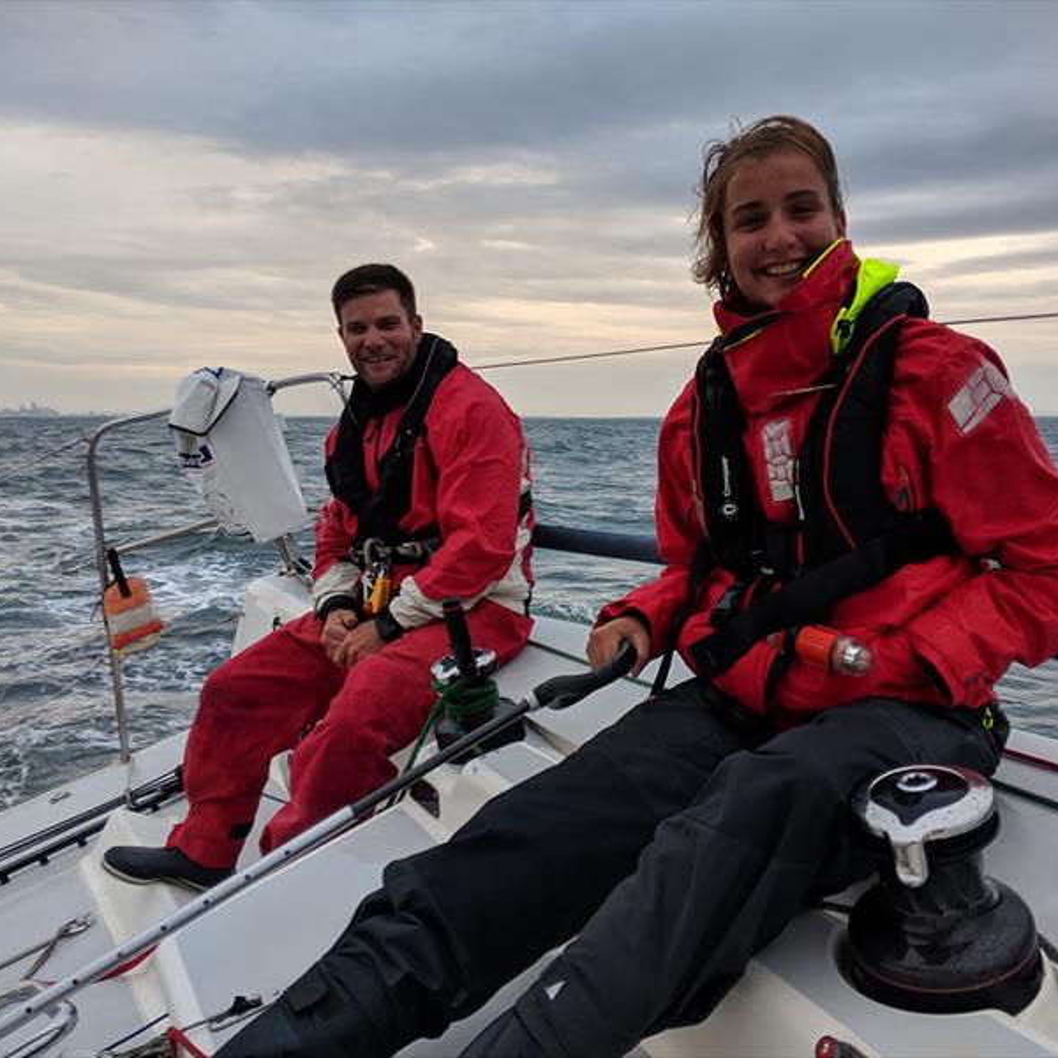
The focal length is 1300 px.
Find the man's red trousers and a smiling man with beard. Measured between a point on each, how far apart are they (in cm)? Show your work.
Man's red trousers: at (300, 704), depth ~ 248.7 cm
Smiling man with beard: at (367, 593), depth ~ 255.3 cm
Gap across the image ~ 23.9 cm
Depth gap = 255.3 - 248.7 = 6.6 cm
Total distance = sqrt(gap across the image**2 + depth gap**2) = sqrt(23.9**2 + 6.6**2) = 24.8 cm
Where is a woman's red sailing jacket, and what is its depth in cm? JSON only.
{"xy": [919, 469], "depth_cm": 163.1}
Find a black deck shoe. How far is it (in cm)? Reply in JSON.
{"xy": [159, 866], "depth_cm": 227.9}
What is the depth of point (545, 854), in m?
1.51
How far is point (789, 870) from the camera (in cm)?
138.2
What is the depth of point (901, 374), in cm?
164.4
